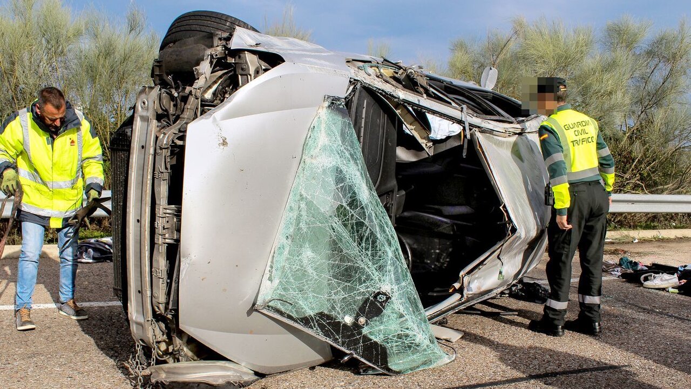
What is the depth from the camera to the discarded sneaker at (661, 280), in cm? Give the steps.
Edges: (642, 283), (679, 281)
Physical size across the view ≈ 36.4 cm
Apparent size = √((679 - 642)² + (283 - 281)²) = 37 px
Focal length ≈ 560 px
Distance = focal length · physical size / apparent size = 560 · 36.4 / 37 = 550.9 cm
